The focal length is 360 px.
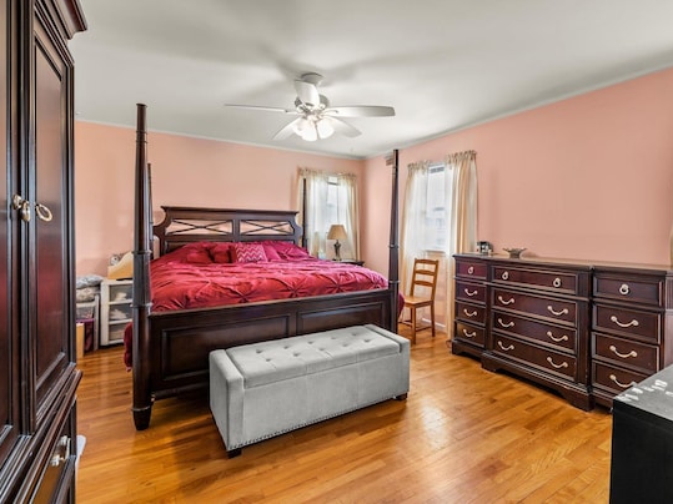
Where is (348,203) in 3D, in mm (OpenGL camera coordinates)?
(219, 788, -5837)

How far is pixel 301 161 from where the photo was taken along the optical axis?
549 centimetres

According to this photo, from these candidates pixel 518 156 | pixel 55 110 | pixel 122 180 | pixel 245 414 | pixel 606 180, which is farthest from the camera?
pixel 122 180

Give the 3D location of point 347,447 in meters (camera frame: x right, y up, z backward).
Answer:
(0.07, -1.19, -2.16)

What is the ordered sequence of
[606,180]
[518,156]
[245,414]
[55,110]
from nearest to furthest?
[55,110], [245,414], [606,180], [518,156]

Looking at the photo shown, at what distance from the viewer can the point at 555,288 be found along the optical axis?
2777 millimetres

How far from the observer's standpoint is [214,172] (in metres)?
4.91

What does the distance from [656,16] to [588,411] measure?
2598 mm

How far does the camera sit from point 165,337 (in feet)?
7.97

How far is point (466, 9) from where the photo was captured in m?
1.97

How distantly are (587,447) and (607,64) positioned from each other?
2678 mm

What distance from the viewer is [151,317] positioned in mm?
2384

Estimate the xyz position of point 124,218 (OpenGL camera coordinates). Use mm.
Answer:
(-2523, 396, -4408)

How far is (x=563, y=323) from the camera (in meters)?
2.73

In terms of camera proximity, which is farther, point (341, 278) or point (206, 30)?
point (341, 278)

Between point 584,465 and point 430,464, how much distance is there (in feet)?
2.86

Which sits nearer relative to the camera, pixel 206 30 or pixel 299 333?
pixel 206 30

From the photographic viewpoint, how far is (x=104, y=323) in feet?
12.9

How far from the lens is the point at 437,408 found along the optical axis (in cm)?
261

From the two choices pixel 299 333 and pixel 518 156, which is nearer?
pixel 299 333

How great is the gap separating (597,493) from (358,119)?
3692 mm

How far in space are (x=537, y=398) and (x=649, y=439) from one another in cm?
230

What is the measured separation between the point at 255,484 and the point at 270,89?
117 inches
